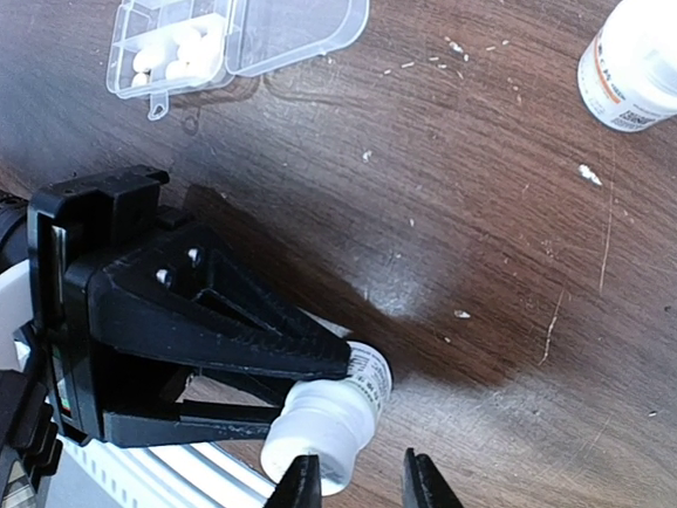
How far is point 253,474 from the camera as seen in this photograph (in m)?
0.174

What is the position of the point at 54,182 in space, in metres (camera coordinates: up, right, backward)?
(0.045, -0.178, -0.203)

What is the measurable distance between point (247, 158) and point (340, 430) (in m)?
0.106

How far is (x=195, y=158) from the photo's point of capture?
0.161 metres

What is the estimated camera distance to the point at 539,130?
0.115 metres

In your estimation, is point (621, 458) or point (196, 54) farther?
point (196, 54)

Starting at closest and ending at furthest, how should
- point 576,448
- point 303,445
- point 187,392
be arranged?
point 303,445, point 576,448, point 187,392

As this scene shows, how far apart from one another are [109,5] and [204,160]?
0.429ft

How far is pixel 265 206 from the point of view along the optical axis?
0.499 feet

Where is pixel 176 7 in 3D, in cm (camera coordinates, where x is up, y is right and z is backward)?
(11.3, -7.6, -14.9)

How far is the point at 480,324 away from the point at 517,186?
0.049 m

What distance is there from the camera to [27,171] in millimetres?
216

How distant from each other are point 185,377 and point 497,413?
123 mm

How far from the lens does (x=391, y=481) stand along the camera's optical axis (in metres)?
0.149

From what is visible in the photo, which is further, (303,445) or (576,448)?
(576,448)

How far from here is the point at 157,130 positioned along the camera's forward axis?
16.8 centimetres

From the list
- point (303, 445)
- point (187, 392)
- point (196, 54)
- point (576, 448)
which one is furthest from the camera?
point (187, 392)

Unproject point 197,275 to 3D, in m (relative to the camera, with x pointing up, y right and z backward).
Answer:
(-0.008, -0.050, -0.135)

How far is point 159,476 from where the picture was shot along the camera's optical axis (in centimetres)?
20.0

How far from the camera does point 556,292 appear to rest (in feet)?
0.391

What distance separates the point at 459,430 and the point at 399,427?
0.077 ft

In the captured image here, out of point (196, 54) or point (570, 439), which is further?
point (196, 54)

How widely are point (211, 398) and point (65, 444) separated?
0.632 ft
